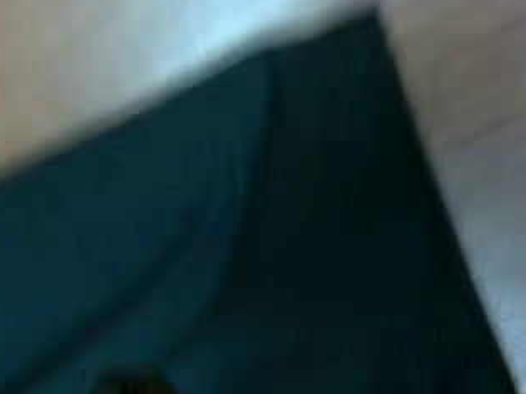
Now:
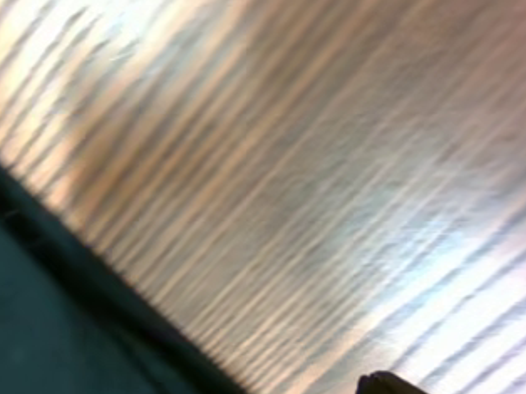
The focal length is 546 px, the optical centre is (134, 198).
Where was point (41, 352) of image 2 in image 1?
[350, 266]
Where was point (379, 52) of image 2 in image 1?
out of view
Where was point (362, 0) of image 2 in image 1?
out of view
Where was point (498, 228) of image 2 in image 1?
out of view
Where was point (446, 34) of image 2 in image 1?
out of view
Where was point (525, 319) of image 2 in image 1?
out of view
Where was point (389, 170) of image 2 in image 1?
out of view
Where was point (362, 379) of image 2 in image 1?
on the gripper
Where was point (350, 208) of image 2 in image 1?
out of view
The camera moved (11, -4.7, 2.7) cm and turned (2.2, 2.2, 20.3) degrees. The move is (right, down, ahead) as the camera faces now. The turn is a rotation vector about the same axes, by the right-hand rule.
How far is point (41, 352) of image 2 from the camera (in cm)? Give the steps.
Match in image 1: (350, 266)
Lens distortion: small
Corrected for the turn = (350, 266) rotated by (-2.2, -2.2, -20.3) degrees = (341, 211)
Disparity in x = 341 − 41 = 300 px
Pixels from centre = 341 − 134 = 207 px
Depth = (focal length × move right − pixels from centre × move ahead) ÷ disparity = (546 × 11 − 207 × 2.7) ÷ 300 = (6006 − 558.9) ÷ 300 = 5447.1 ÷ 300 = 18.2 cm
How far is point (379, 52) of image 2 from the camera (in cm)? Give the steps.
Match in image 1: out of view, so can't triangulate
Depth ≈ 13.5 cm
